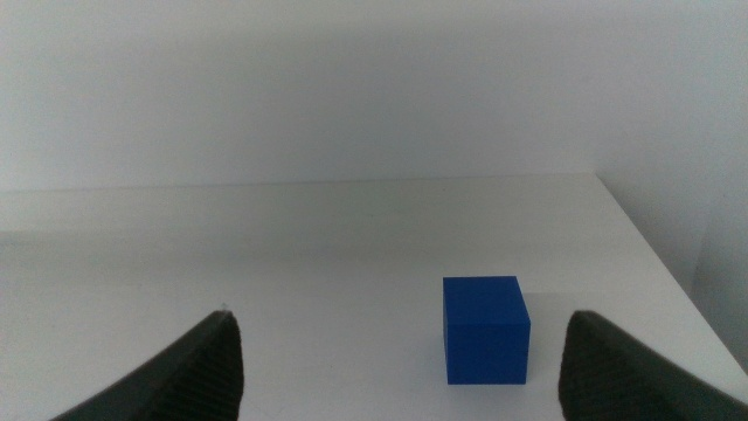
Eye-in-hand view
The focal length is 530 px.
Edge to edge, how wide is the blue cube seen at (485, 329), in millimeters? -> A gripper closing on the blue cube seen at (485, 329) needs an opening of about 51 millimeters.
Estimate depth: the blue cube seen at (485, 329). I need it in millimeters. -> The blue cube seen at (485, 329) is at a depth of 319 millimeters.
